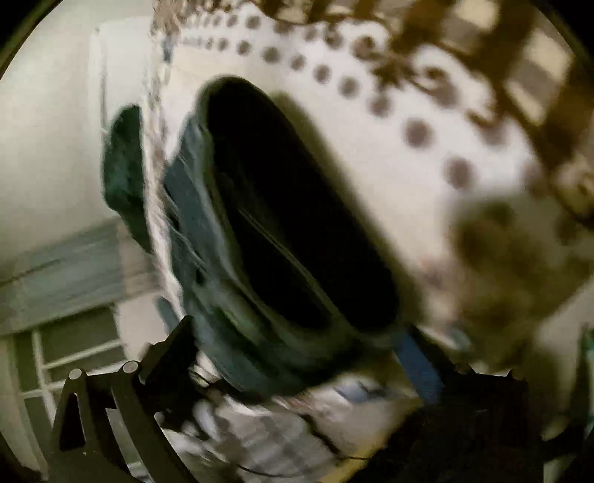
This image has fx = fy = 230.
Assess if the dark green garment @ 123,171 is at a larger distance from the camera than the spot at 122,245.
no

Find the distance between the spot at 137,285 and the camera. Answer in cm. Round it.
175cm

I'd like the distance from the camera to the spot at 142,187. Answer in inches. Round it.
46in

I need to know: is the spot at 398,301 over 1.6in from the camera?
yes

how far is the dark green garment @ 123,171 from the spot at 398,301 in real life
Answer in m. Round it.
1.57m

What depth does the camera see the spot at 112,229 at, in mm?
1918mm

